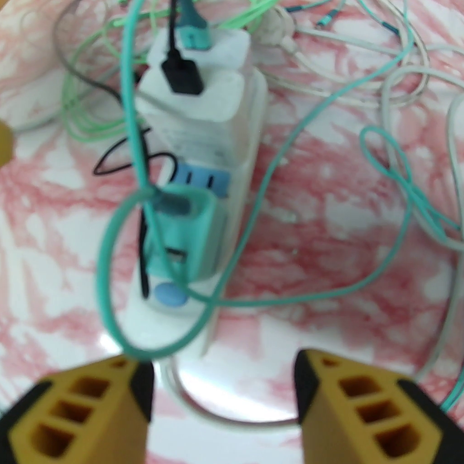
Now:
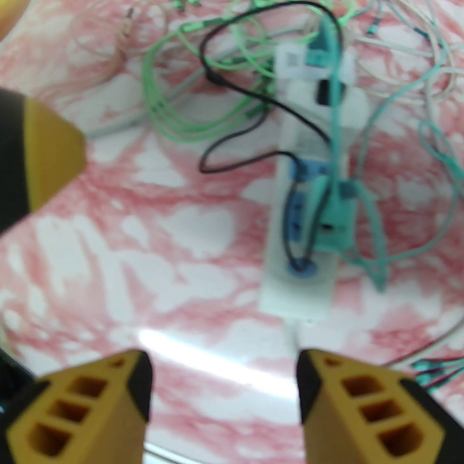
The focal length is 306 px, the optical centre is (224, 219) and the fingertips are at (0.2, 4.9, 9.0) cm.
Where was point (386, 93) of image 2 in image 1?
[327, 91]
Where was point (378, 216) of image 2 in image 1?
[293, 243]
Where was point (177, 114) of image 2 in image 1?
[85, 113]
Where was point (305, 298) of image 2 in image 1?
[172, 330]
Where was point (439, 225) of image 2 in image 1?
[379, 260]
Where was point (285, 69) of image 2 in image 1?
[153, 55]
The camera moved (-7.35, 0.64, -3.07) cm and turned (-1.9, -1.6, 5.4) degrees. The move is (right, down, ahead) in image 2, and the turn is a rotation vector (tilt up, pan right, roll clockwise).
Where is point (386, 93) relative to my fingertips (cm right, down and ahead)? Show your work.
Match in image 1: (327, 91)
Lens distortion: too large to triangulate
Depth ≈ 22.8 cm
Right of the camera ≈ 14.8 cm
Down from the camera ≈ -11.5 cm
Offset = (right, down, depth) - fingertips = (14.8, -11.5, 22.8) - (0.2, 4.9, 9.0) = (14.6, -16.4, 13.8) cm
If I closed now, would that point be between the fingertips? no
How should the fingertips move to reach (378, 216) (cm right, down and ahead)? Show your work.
Match in image 1: (293, 243)
Lens distortion: too large to triangulate
Depth ≈ 21.6 cm
Right of the camera ≈ 12.1 cm
Down from the camera ≈ -0.2 cm
Offset = (right, down, depth) - fingertips = (12.1, -0.2, 21.6) - (0.2, 4.9, 9.0) = (11.9, -5.1, 12.6) cm
If I closed now, would that point be between the fingertips? no
